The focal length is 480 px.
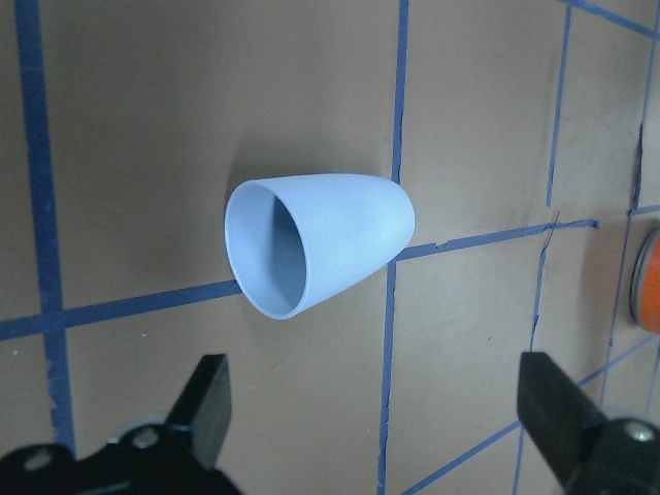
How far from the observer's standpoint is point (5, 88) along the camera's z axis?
0.213 m

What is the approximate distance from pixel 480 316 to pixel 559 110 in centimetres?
23.5

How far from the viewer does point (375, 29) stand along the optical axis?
1.108 feet

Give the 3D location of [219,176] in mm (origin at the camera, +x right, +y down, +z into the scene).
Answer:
(-70, -40, 283)

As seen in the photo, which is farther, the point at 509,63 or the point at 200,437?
the point at 509,63

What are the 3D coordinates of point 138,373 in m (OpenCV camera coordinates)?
(-0.113, 0.072, 0.272)

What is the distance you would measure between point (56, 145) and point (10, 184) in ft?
0.087

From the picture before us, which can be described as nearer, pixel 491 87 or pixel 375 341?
pixel 375 341

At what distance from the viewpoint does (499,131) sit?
449 mm

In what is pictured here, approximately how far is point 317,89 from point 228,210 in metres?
0.103

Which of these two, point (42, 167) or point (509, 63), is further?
point (509, 63)

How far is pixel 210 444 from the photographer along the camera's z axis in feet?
0.408

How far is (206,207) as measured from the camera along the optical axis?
28.2 cm

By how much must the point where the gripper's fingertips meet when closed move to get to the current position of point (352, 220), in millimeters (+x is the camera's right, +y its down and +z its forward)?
(-4, -53, 107)

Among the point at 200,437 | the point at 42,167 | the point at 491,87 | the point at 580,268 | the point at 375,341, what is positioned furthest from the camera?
the point at 580,268

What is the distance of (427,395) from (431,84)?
27.5cm

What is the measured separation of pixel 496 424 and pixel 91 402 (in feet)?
1.428

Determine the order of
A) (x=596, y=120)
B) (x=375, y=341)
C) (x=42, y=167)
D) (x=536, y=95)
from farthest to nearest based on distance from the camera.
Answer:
(x=596, y=120) > (x=536, y=95) > (x=375, y=341) > (x=42, y=167)

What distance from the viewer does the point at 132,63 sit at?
24.4 cm

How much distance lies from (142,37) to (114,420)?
0.206m

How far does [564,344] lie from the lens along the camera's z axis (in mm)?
617

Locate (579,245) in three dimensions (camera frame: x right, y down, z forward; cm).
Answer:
(29.7, 0.0, 59.5)

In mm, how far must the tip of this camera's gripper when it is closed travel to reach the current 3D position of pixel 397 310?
245

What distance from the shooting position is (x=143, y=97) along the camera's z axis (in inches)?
9.85

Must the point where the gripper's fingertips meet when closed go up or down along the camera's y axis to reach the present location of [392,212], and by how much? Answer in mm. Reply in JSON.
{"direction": "up", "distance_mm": 59}

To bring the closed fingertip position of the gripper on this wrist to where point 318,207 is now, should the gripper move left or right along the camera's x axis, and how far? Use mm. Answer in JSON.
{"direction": "left", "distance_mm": 22}

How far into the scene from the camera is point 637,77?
2.038 feet
